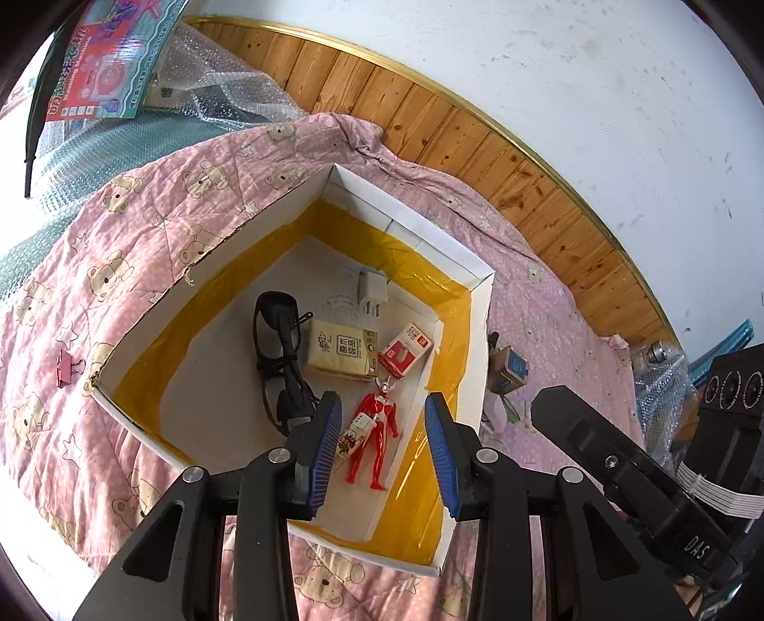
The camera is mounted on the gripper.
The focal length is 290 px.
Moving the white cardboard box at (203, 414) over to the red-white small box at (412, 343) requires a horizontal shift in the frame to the right.
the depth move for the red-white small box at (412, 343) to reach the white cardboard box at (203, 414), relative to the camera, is closer
